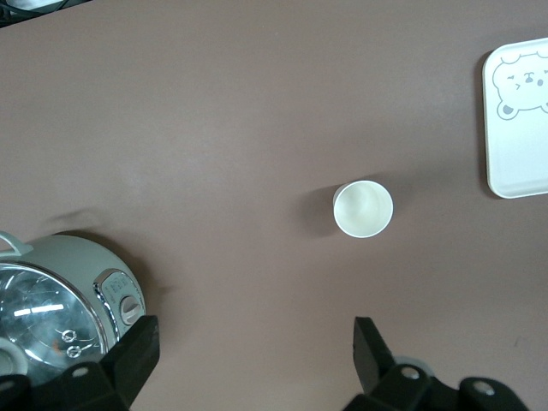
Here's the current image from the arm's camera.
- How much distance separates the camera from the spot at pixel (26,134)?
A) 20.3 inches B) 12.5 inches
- A) 20.3 inches
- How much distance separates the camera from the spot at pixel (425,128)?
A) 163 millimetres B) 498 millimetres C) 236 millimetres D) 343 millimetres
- B) 498 millimetres
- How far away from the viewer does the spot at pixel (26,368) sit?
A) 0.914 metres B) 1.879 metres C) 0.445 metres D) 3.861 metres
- C) 0.445 metres
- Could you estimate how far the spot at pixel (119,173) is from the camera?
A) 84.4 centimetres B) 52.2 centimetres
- B) 52.2 centimetres
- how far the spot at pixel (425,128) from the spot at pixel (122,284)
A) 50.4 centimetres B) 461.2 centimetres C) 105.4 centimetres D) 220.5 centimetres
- A) 50.4 centimetres
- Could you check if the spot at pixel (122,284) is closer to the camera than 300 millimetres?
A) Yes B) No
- B) No
